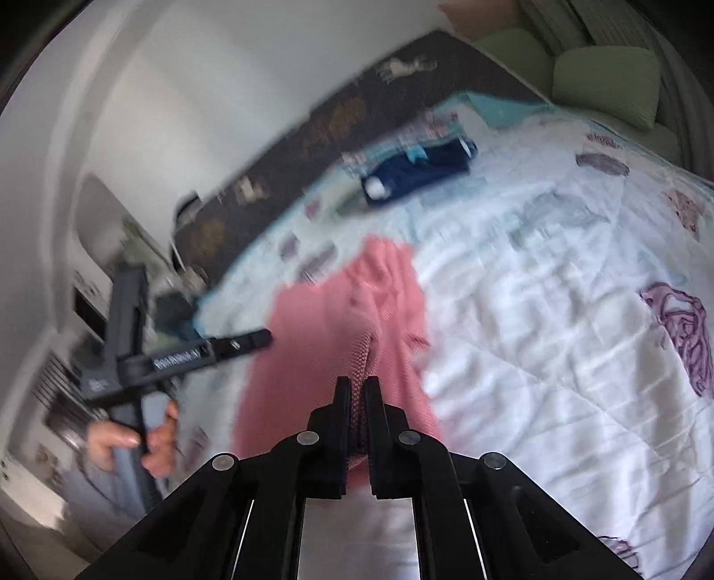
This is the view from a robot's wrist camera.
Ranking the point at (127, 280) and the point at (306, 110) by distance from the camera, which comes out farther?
The point at (306, 110).
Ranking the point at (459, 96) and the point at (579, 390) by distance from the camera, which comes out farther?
The point at (459, 96).
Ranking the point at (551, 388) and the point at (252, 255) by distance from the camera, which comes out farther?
The point at (252, 255).
